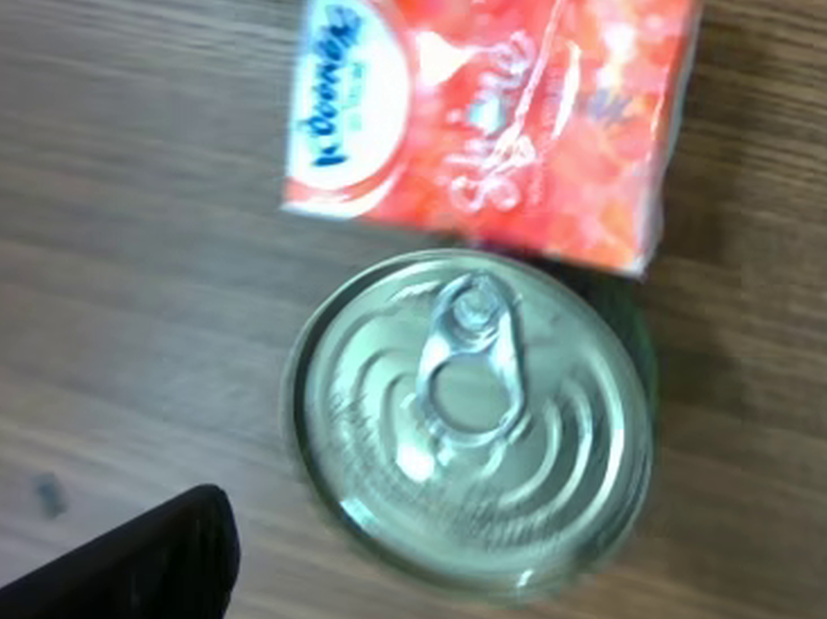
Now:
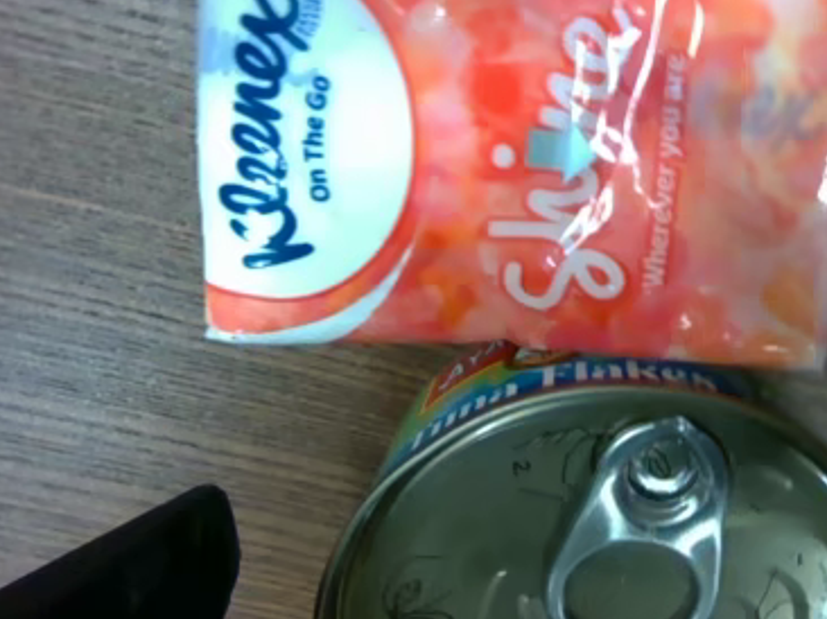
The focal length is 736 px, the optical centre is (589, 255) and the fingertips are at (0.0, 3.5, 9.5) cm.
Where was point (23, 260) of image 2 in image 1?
[216, 198]
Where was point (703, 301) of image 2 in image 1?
[565, 217]
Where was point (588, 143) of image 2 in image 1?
[501, 113]
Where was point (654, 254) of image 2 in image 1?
[535, 184]
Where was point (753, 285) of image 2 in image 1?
[594, 210]
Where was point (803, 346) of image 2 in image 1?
[626, 254]
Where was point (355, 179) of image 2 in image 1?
[375, 120]
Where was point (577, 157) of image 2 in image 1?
[494, 121]
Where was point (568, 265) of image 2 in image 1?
[486, 185]
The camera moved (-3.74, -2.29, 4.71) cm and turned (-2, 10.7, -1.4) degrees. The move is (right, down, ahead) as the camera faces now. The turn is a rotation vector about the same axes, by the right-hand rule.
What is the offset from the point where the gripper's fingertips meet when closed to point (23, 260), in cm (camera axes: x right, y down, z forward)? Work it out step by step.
Same point in image 1: (216, 198)
Lens distortion: small
Without the rotation = (216, 198) rotated by (2, -10.7, 1.4) degrees = (23, 151)
Parallax in y = 151 - 260 = -109 px
Pixels from centre = 151 - 255 = -104 px
Depth = (focal length × move down - pixels from centre × move ahead) / parallax = (736 × (-2.29) - (-104) × 4.71) / (-109) = (-1685.44 - (-489.84)) / (-109) = -1195.6 / (-109) = 11.0 cm
Right of the camera = (x - centre x) × depth / focal length = (23 - 589) × 11.0 / 736 = -8.5 cm
Down from the camera = (y - centre y) × depth / focal length = (260 - 255) × 11.0 / 736 = 0.1 cm
Offset = (right, down, depth) - fingertips = (-8.5, 0.1, 11.0) - (0.0, 3.5, 9.5) = (-8.5, -3.4, 1.5) cm
Would closing now pinch that exact spot? no
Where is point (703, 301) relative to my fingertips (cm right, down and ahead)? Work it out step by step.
Same point in image 1: (565, 217)
Lens distortion: small
Without the rotation = (565, 217) rotated by (2, -10.7, 1.4) degrees = (426, 188)
Parallax in x = 426 - 703 = -277 px
Pixels from centre = 426 - 589 = -163 px
Depth = (focal length × move right - pixels from centre × move ahead) / parallax = (736 × (-3.74) - (-163) × 4.71) / (-277) = (-2752.64 - (-767.73)) / (-277) = -1984.91 / (-277) = 7.2 cm
Right of the camera = (x - centre x) × depth / focal length = (703 - 589) × 7.2 / 736 = 1.1 cm
Down from the camera = (y - centre y) × depth / focal length = (301 - 255) × 7.2 / 736 = 0.5 cm
Offset = (right, down, depth) - fingertips = (1.1, 0.5, 7.2) - (0.0, 3.5, 9.5) = (1.1, -3.0, -2.3) cm
Would closing now pinch that exact spot? no
